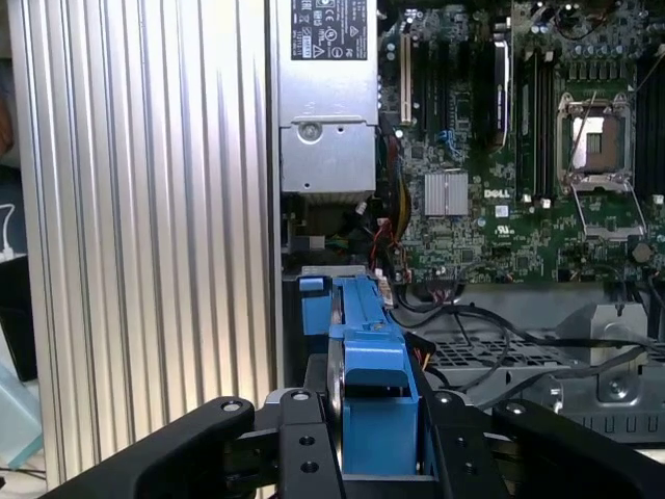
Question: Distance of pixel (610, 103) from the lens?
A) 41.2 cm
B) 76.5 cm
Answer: A

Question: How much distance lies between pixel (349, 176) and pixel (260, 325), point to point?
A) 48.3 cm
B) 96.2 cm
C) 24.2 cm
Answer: C

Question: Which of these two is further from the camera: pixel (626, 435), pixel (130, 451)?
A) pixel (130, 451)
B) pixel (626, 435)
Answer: B

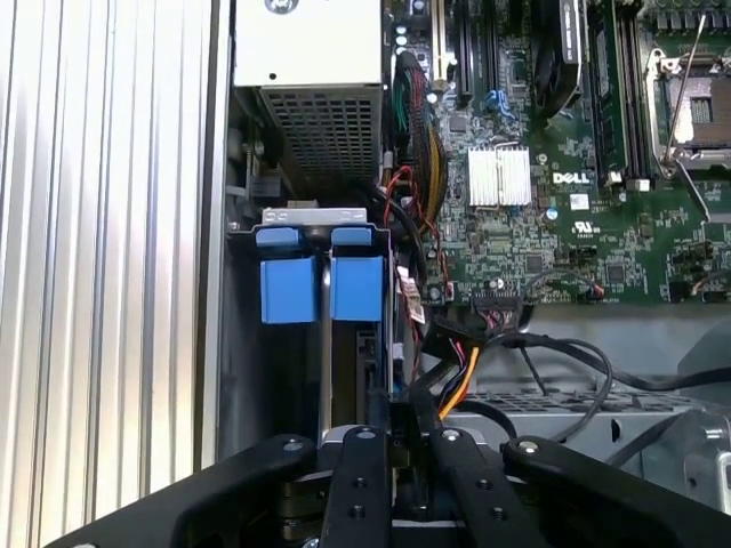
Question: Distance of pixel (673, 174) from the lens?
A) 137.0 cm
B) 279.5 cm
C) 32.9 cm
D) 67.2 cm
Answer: C

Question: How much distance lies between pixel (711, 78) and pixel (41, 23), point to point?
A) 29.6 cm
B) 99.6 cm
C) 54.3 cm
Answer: C

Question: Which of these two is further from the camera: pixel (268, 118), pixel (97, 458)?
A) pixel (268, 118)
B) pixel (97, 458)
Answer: B

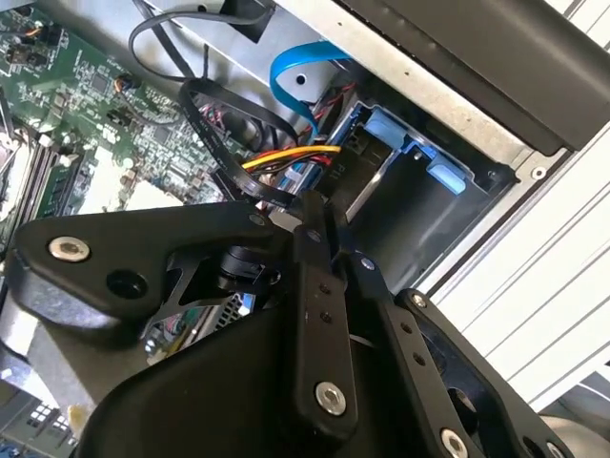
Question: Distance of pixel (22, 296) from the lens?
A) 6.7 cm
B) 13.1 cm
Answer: A

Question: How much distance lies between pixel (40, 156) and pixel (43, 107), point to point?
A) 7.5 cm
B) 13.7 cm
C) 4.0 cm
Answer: C

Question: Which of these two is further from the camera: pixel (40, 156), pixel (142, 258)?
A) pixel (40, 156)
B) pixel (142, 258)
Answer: A

